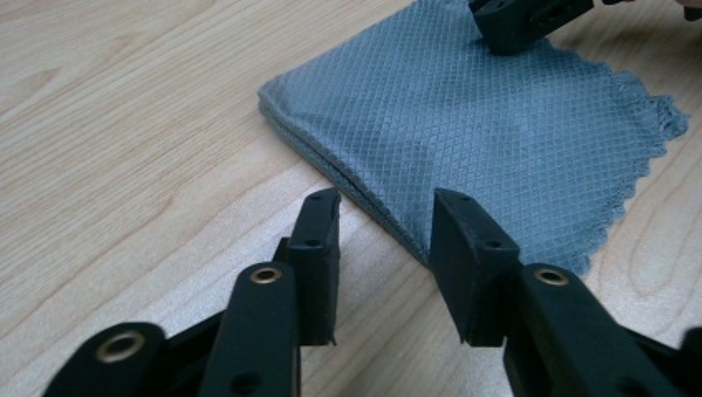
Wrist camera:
Give me the direct distance from the spot at (22, 209) to the spot at (297, 339). Answer in inches.
5 inches or so.
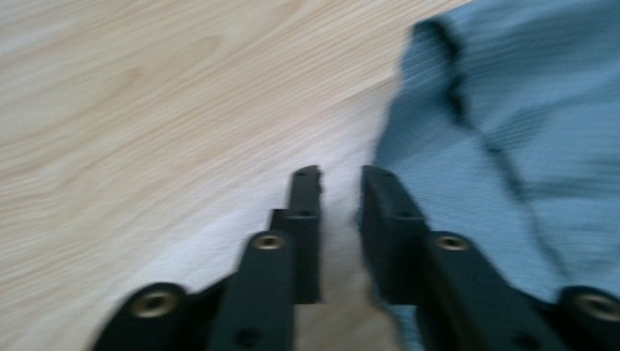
Give me the direct distance from the spot at (525, 59) to the spot at (230, 123). Answer in inches.
5 inches or so.
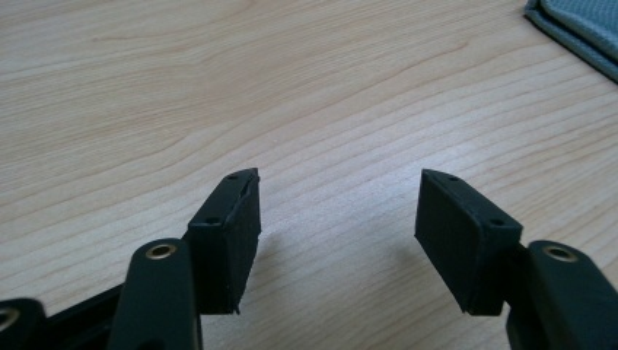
Give me the direct distance from the spot at (146, 83) to the spot at (470, 67). Answer in inches.
7 inches or so.
